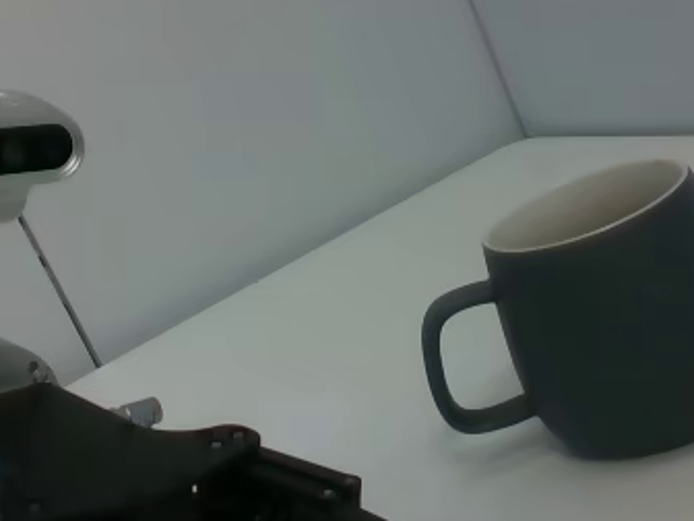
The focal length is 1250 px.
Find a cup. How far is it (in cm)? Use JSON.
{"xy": [620, 290], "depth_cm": 44.2}
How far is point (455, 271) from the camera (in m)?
0.757
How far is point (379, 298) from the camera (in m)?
0.765
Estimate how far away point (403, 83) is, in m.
0.953
